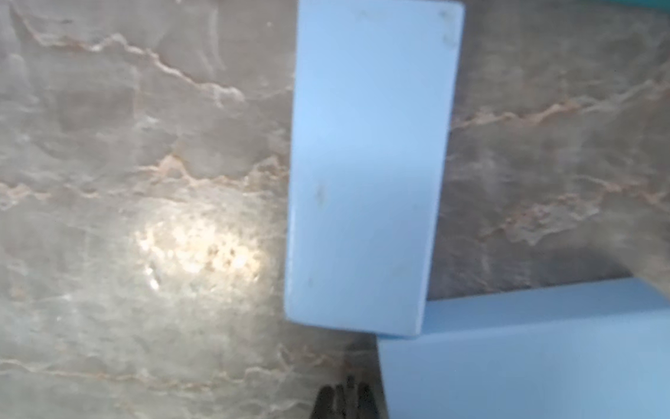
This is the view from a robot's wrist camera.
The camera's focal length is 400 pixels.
Please report the distance between the lens and the spot at column 608, row 206. I need it in millimeters.
Answer:
around 87 mm
Please report the distance between the lens and the spot at column 437, row 6. I need it in millimeters.
Answer:
around 66 mm
Please report the distance between the lens and the tilted light blue block seen at column 529, row 369. I need it in millimeters.
Answer:
around 82 mm
